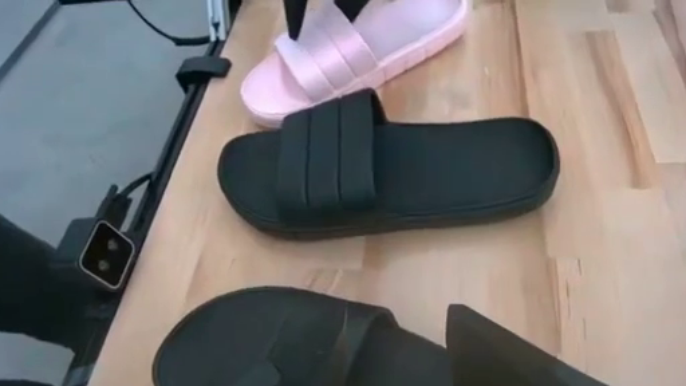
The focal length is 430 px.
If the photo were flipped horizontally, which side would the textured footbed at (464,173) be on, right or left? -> left
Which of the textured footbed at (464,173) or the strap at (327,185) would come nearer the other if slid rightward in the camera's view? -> the strap
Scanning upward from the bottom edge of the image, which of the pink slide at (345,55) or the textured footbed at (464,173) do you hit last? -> the pink slide
